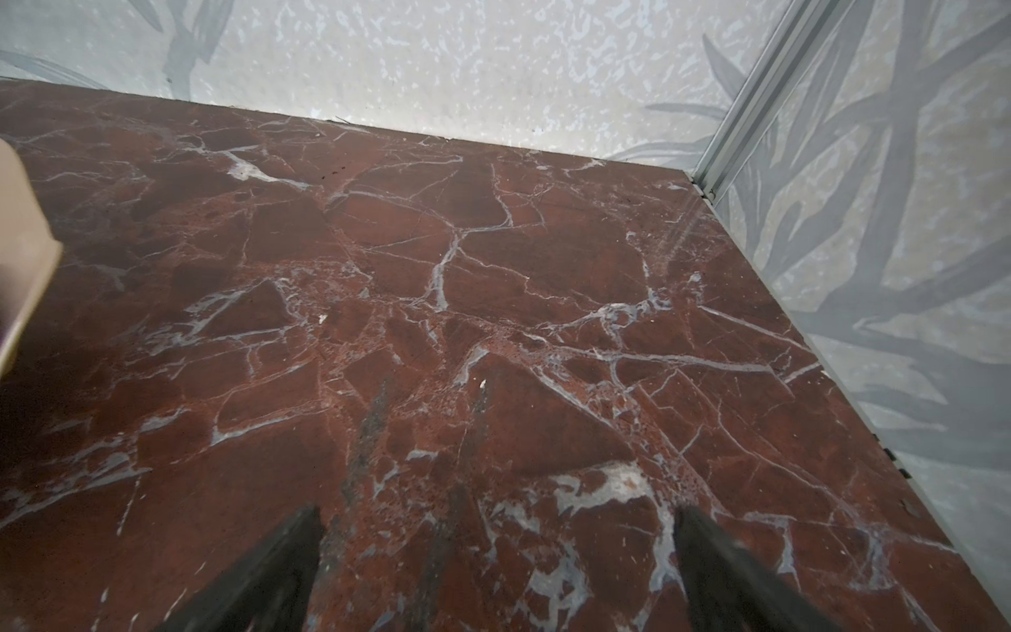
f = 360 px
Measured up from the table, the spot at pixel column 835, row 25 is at 5 inches.
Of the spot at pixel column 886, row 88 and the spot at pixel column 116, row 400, the spot at pixel column 886, row 88 is higher.
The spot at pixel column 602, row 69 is 3 inches above the table.
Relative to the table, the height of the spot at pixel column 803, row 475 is 0 inches.
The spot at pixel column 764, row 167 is 1 inch above the table.
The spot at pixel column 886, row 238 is 2 inches above the table.
